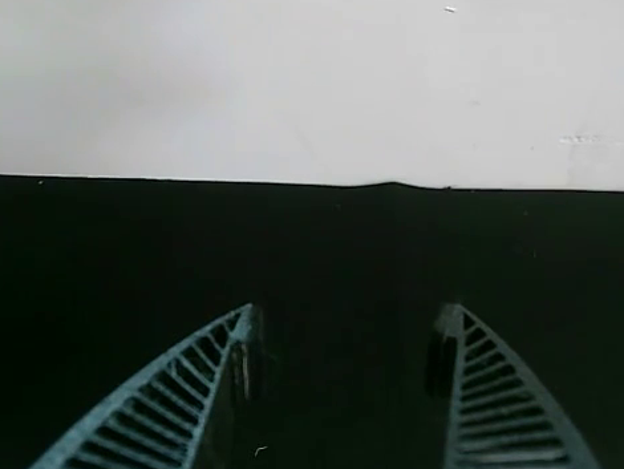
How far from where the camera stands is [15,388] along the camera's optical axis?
393 mm

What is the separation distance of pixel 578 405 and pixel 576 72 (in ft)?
0.749

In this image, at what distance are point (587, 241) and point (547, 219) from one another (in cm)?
3.1

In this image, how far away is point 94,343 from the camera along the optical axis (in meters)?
0.411

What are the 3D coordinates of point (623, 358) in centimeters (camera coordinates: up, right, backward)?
(-8.1, 20.5, -40.9)

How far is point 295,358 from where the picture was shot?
40.6cm

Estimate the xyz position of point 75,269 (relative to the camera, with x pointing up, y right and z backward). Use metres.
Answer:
(-0.026, -0.178, -0.444)

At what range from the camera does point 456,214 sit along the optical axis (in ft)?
1.548

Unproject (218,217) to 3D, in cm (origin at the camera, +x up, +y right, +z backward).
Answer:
(1.3, -7.3, -46.4)

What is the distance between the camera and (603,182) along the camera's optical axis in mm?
499

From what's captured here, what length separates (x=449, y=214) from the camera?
472 mm

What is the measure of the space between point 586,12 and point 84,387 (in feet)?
1.373

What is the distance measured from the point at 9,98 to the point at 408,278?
32.3 cm

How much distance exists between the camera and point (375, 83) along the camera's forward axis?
1.429 feet

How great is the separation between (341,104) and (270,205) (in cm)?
9.5

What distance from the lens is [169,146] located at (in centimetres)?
46.5

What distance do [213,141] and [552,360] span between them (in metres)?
0.287

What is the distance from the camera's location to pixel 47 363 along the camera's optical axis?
403 mm
